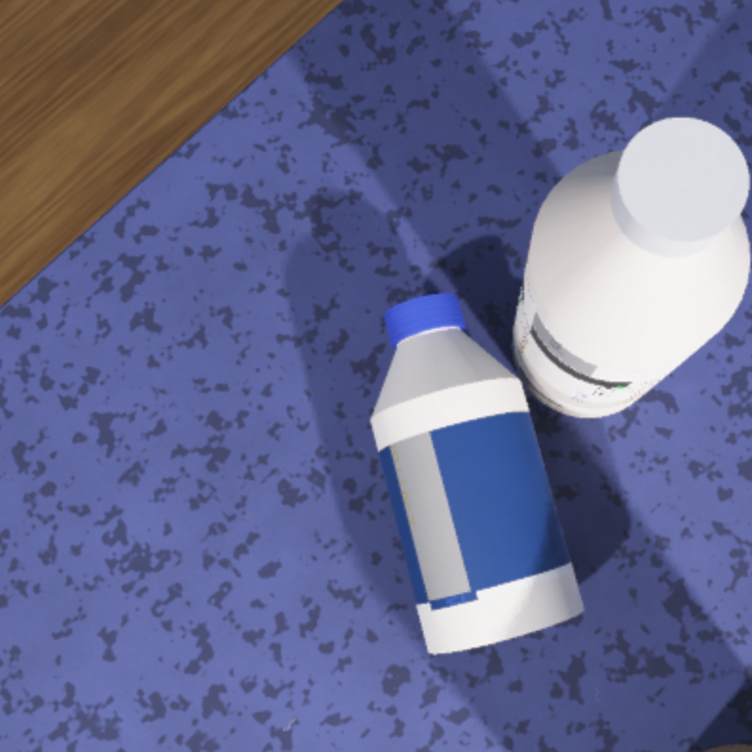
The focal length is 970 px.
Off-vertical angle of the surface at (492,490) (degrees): 75
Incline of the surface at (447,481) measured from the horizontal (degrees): 14
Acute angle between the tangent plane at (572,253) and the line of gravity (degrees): 26
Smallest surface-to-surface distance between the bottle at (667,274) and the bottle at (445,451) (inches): 0.2
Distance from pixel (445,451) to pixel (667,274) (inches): 5.0
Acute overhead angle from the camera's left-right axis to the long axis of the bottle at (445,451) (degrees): 76
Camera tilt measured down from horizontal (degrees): 79
